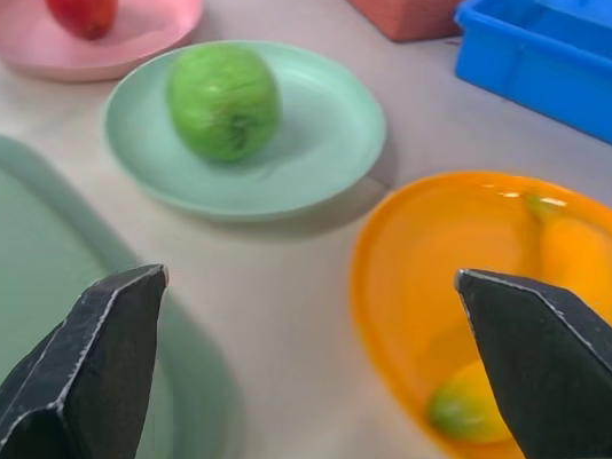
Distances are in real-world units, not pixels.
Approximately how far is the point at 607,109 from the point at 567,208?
118mm

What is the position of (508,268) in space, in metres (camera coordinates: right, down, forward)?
(0.117, 0.023, 0.271)

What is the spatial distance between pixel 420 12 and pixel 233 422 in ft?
1.306

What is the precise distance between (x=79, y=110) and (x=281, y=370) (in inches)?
9.82

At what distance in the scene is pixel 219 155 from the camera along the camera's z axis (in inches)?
11.47

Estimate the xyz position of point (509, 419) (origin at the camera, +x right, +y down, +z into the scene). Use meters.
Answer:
(0.038, 0.035, 0.086)

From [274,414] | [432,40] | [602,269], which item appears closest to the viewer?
[274,414]

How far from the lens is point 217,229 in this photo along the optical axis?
268mm

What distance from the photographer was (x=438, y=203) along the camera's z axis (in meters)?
0.292

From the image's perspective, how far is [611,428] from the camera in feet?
0.208

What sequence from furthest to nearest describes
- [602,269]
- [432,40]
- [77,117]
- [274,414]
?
[432,40], [77,117], [602,269], [274,414]

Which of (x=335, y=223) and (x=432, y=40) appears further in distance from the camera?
(x=432, y=40)

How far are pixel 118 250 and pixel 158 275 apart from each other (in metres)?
0.176

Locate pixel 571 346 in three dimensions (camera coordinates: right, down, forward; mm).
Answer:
(39, 17, 70)

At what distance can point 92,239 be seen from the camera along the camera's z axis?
25.2 cm

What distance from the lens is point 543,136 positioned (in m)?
0.366

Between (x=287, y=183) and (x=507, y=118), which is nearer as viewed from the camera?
(x=287, y=183)

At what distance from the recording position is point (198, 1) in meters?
0.417

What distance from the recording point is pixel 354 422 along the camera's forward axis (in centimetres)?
20.7

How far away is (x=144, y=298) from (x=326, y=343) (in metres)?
0.158

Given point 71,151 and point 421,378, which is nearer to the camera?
point 421,378

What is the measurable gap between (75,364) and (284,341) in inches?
6.82

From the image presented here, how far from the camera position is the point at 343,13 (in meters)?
0.470
